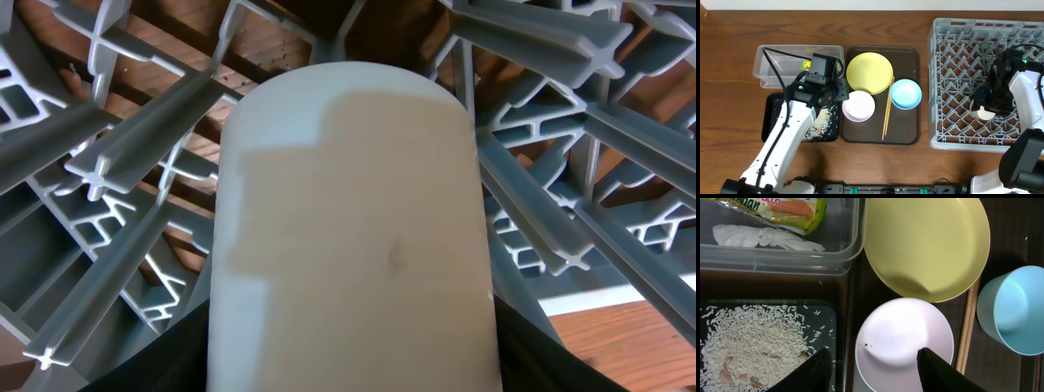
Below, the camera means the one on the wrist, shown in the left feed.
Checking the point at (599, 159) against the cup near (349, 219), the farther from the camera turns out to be the point at (599, 159).
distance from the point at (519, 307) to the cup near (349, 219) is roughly 11 cm
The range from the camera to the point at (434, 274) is 7 cm.
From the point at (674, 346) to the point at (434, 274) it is 33 cm.
